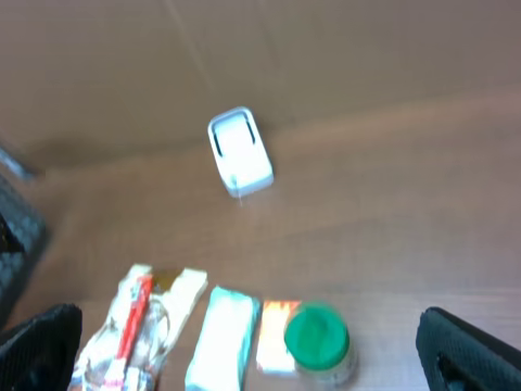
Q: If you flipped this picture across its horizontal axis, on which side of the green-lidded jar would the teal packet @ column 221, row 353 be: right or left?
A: Left
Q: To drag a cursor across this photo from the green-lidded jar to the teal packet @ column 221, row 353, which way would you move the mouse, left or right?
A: Left
